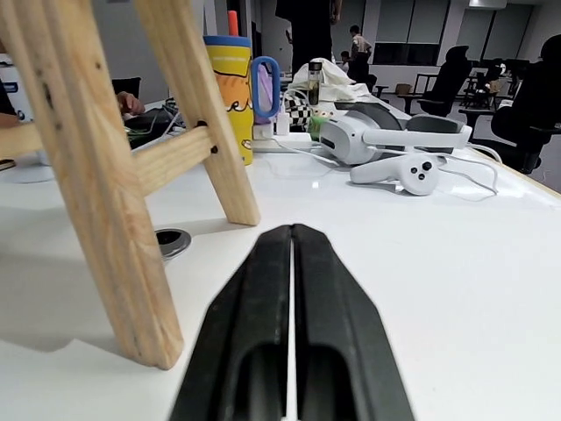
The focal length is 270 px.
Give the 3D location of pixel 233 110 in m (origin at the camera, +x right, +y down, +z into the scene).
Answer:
(-0.086, -0.195, 0.457)

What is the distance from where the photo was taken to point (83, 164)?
12.4 cm

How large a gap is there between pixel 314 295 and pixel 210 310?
1.02 inches

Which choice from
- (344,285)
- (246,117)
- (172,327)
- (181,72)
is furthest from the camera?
(246,117)

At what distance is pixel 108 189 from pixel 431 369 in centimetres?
21.2

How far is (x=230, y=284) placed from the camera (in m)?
0.07

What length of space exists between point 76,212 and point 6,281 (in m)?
0.18

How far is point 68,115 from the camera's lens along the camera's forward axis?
11.7 centimetres

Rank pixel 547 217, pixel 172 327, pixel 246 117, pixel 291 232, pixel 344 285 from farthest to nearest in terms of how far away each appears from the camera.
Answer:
pixel 246 117 → pixel 547 217 → pixel 172 327 → pixel 291 232 → pixel 344 285

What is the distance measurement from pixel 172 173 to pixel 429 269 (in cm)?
24.1

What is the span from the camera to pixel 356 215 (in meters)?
0.35

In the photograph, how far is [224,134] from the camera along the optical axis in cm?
23.9

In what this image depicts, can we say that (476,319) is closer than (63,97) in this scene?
No

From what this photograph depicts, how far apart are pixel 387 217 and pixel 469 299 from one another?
143 mm

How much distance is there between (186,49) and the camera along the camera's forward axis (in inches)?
7.95

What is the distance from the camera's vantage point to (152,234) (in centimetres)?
14.7

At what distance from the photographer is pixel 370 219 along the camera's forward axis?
1.113 ft

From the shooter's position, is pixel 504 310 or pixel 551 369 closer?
pixel 551 369

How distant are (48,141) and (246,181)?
171 millimetres

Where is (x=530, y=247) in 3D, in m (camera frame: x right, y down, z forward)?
(0.270, 0.025, 0.289)

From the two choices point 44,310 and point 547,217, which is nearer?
point 44,310

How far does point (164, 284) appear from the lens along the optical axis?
15.6 cm

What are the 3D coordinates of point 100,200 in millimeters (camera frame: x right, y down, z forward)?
(-89, -12, 129)
